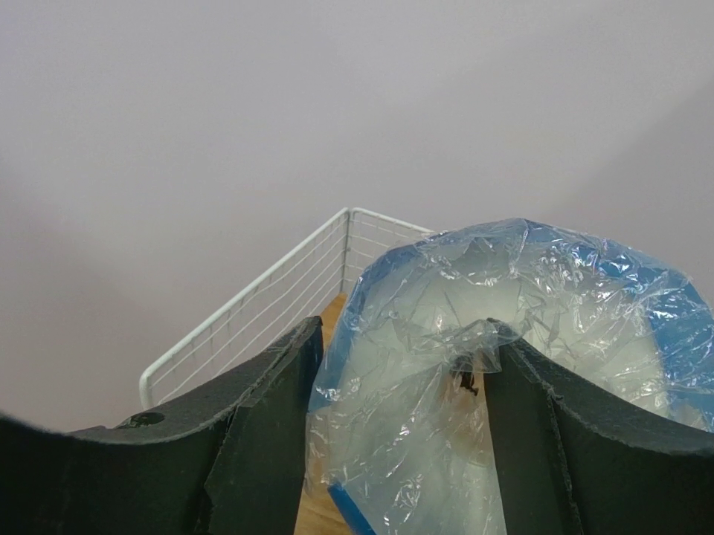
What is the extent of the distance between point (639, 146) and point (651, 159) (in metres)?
0.03

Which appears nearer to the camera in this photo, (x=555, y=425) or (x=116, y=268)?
(x=555, y=425)

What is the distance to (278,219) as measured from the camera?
42.3 cm

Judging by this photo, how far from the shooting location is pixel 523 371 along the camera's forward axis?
3.90 inches

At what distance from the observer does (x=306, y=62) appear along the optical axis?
0.37 m

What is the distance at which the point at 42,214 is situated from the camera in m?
0.38

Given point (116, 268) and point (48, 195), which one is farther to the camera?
point (116, 268)

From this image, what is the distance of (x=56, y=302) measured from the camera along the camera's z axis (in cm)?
41.2

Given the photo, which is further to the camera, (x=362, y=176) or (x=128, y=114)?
(x=362, y=176)

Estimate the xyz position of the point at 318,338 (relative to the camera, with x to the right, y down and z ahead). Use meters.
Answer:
(-0.010, 0.020, 0.138)

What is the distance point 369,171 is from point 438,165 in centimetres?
6.4

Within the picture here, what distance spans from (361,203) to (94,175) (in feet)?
0.67

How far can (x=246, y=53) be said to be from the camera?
0.35 meters

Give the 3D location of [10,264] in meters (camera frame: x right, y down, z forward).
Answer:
(-0.259, -0.002, 0.388)

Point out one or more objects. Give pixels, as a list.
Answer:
- wrap [547,301]

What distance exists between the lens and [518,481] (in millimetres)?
101

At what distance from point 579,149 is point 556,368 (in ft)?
1.38

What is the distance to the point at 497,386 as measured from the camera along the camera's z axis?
4.79 inches
